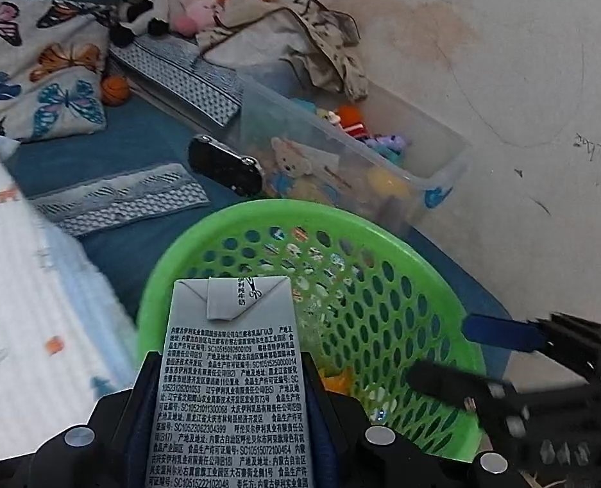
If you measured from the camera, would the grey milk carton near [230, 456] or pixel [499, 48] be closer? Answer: That's the grey milk carton near [230, 456].
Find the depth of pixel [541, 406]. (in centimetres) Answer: Depth: 12.4 cm.
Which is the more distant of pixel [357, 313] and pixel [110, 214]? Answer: Pixel [110, 214], by depth.
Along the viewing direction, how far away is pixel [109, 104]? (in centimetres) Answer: It's roughly 96.9 cm from the lens.
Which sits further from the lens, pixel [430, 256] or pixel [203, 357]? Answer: Pixel [430, 256] sits farther back.
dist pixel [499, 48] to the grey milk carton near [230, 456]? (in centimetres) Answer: They're about 84.2 cm apart.
